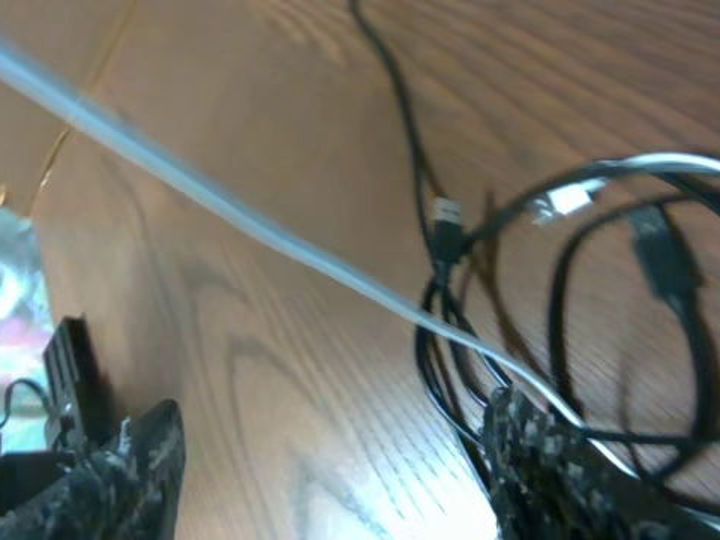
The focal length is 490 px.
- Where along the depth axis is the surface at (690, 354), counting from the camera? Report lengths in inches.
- 7.7 in
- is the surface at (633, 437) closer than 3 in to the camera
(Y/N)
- N
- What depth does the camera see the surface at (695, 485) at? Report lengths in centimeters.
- 18.4 cm
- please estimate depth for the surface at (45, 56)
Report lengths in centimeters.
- 68.5 cm
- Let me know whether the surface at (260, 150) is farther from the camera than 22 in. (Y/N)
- N
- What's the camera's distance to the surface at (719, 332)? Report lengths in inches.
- 7.5 in
